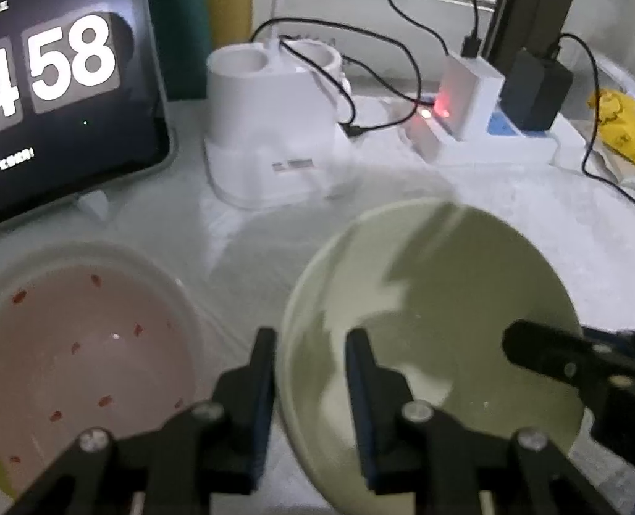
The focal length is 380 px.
Find the real distance, not the image one, between the point at (x=489, y=262) and the point at (x=488, y=190). Reply in plain English.
The segment joining the point at (x=489, y=262) and the point at (x=488, y=190) has a length of 14 centimeters.
Depth estimate for the point at (x=522, y=243), please. Reply in plain English.
Measured from the camera, the point at (x=522, y=243) is 14 centimeters away.
Is the point at (x=79, y=224) less than 9 centimeters from the camera? (Y/N)
N
